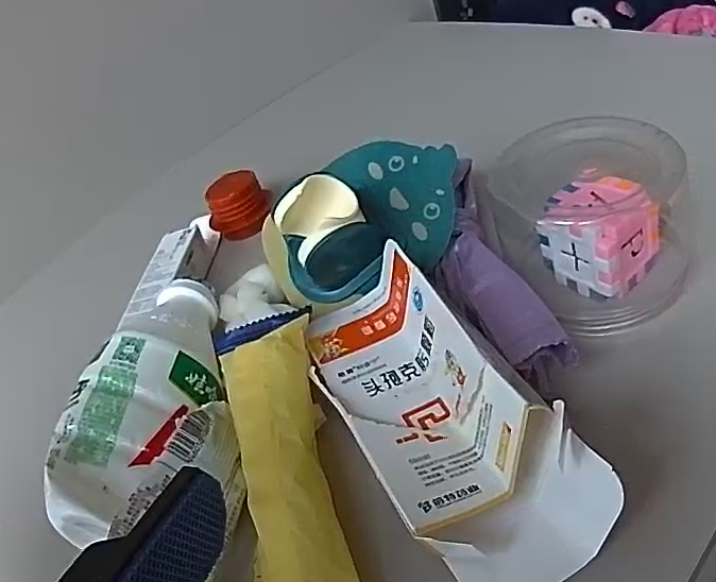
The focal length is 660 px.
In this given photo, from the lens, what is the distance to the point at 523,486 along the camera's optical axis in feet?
0.648

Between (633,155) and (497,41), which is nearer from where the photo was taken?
(633,155)

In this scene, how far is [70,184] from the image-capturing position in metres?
0.493

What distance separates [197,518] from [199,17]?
51.5 centimetres

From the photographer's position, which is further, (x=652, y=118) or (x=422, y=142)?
(x=422, y=142)

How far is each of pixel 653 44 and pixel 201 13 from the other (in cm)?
38.1

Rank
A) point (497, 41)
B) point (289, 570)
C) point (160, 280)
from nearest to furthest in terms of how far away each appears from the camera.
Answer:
1. point (289, 570)
2. point (160, 280)
3. point (497, 41)

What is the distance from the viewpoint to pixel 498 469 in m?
0.202

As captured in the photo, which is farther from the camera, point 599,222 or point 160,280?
point 160,280

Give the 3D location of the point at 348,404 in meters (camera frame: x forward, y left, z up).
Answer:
(0.244, 0.004, -0.042)

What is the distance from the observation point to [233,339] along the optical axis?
0.889 ft

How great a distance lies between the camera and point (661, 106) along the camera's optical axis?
0.377 m

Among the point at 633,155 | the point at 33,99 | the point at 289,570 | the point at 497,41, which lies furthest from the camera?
the point at 497,41

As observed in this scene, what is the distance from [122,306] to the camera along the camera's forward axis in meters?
0.401

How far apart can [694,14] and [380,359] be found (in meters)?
0.500

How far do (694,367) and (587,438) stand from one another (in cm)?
5.2

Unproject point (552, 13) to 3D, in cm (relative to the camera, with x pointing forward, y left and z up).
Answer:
(64.6, -20.3, 30.6)

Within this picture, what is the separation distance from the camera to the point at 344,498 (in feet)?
0.780

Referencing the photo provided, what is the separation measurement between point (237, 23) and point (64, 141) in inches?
7.36

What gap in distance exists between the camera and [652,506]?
0.190m

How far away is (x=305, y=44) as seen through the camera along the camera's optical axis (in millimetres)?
603

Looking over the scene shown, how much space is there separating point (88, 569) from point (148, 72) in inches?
19.72

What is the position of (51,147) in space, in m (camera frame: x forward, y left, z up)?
(0.472, 0.249, 0.110)
